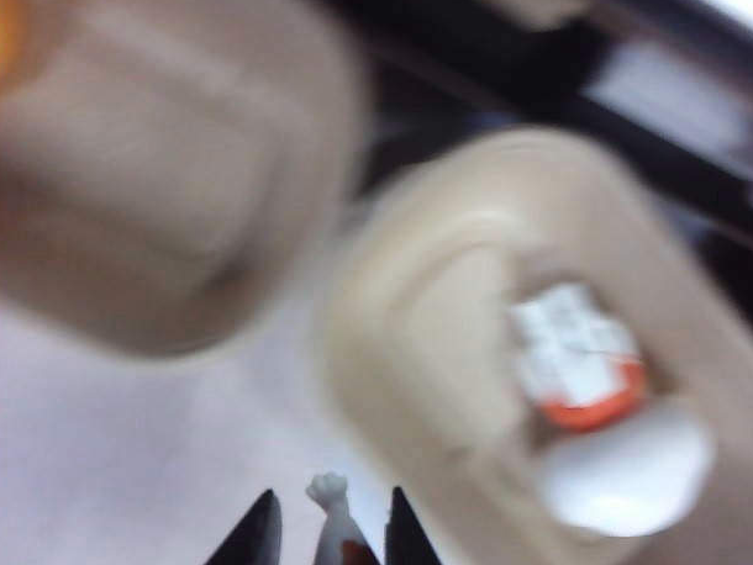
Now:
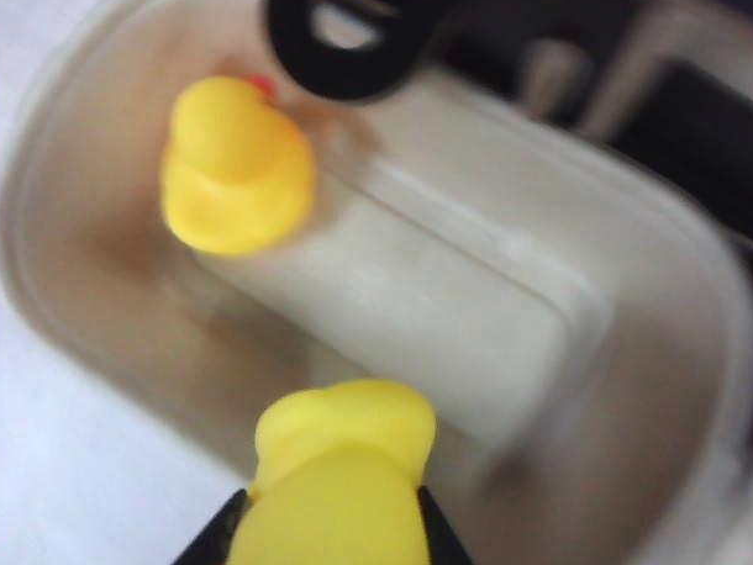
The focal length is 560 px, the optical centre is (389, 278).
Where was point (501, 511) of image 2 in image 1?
[219, 301]
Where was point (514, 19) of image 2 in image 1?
out of view
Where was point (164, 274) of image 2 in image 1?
out of view
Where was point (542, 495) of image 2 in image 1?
[249, 280]
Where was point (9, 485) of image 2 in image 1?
out of view
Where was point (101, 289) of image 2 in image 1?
out of view
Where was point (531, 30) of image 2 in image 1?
out of view
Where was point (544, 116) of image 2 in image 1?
out of view
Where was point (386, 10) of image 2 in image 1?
out of view
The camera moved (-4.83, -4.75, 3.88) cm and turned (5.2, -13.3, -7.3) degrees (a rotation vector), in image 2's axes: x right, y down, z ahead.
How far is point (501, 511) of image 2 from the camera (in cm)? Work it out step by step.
Match in image 1: (219, 301)
Lens distortion: small
With the camera's turn undone = (219, 301) rotated by (-5.2, 13.3, 7.3) degrees = (348, 337)
Shift in y = 337 - 511 = -174 px
Pixels from centre = 337 - 278 = 59 px
Depth = (focal length * move down - pixels from centre * move ahead) / shift = (560 * (-4.75) - 59 * 3.88) / (-174) = (-2660 - 228.92) / (-174) = -2888.92 / (-174) = 16.6 cm
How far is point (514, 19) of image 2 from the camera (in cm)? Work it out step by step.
Match in image 1: out of view, so can't triangulate
Depth by eye ~ 10.4 cm
